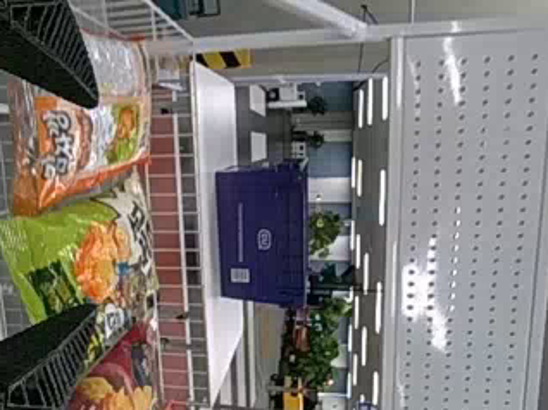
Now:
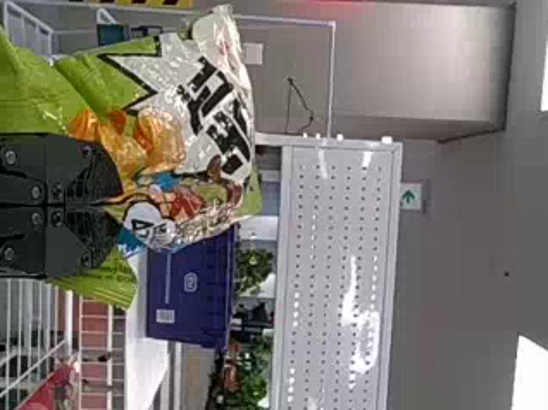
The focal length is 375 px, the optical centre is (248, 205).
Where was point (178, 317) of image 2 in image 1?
[253, 276]
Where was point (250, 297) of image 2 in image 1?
[318, 260]
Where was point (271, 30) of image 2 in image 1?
out of view
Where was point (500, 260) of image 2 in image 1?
out of view
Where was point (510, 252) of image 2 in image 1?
out of view
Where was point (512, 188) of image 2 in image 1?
out of view
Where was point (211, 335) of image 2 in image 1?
[287, 294]
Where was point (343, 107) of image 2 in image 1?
hidden
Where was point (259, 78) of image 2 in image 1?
hidden
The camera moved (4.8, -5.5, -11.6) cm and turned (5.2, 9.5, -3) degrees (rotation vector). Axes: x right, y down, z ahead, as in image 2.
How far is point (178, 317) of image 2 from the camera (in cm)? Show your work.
In image 1: (253, 276)
Lens distortion: small
Corrected for the turn = (253, 276) rotated by (-5.2, -9.5, 3) degrees = (185, 312)
Shift in x = 185 - 178 = 7 px, too small to triangulate
Depth by eye ≈ 149.2 cm
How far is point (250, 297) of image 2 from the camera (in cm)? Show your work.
In image 1: (318, 260)
Lens distortion: small
Corrected for the turn = (318, 260) rotated by (-5.2, -9.5, 3) degrees = (252, 296)
Shift in x = 252 - 250 = 2 px, too small to triangulate
Depth by eye ≈ 940.2 cm
